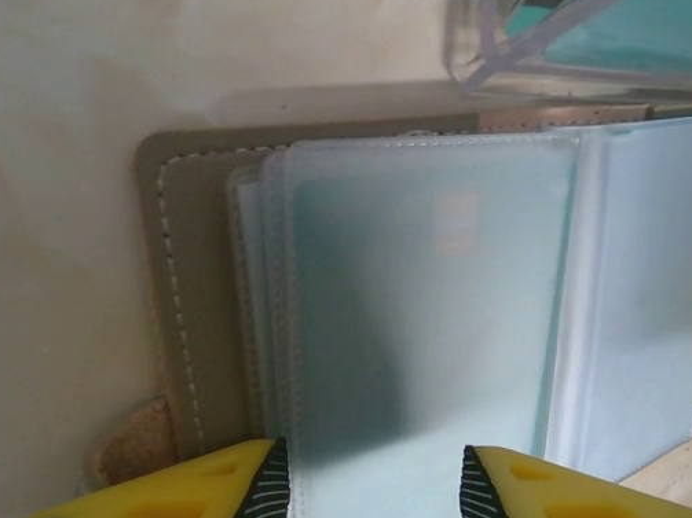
If you measured straight from the point at (428, 17) to the teal credit card @ (424, 296) with a ruler, what would you get? (in centimetres) Format: JSON

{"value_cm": 4.8}

The teal credit card @ (424, 296) — depth? (in centimetres) Format: JSON

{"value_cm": 9.6}

How far is the point at (522, 342) to the point at (673, 381)? (in centimetres) Format: JSON

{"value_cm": 6.2}

between the point at (673, 381) and the point at (365, 323) which is further from camera
Format: JSON

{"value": "point at (673, 381)"}

